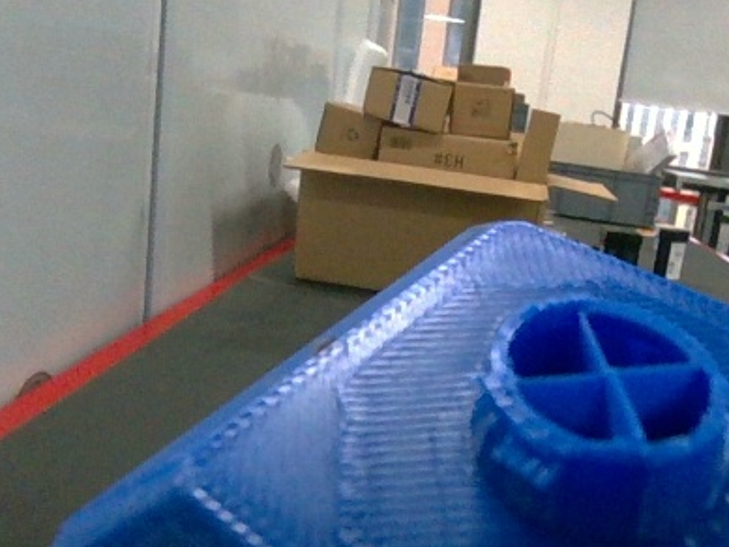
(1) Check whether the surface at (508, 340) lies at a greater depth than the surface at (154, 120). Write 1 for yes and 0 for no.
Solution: 0
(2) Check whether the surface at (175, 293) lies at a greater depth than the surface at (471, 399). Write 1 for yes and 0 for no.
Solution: 1
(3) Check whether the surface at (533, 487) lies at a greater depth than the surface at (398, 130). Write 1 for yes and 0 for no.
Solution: 0
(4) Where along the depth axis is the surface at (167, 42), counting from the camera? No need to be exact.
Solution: 112 cm.
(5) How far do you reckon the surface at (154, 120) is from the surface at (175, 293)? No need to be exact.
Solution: 30 cm.
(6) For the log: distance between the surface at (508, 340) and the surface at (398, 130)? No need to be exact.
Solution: 139 cm.
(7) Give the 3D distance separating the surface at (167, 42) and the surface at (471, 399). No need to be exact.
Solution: 114 cm.
